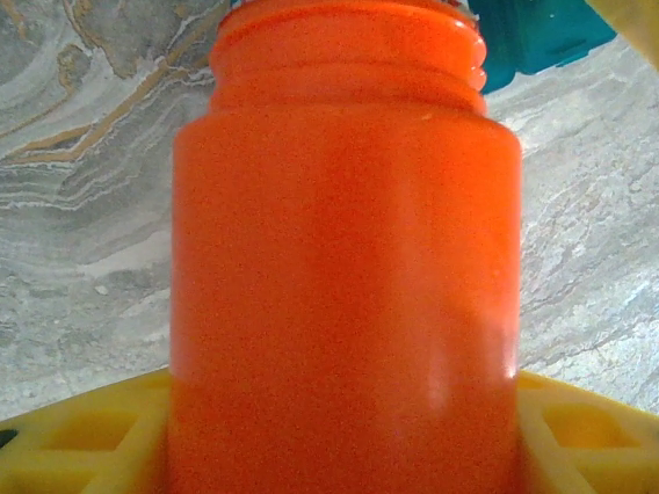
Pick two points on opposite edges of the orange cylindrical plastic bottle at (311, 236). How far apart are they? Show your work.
Physical span ≈ 4.8 cm
Opposite edges: (175, 235), (519, 238)
Span in the image = √((519 − 175)² + (238 − 235)²) = 344 px
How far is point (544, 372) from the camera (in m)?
0.170
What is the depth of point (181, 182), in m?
0.062
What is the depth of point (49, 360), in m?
0.124
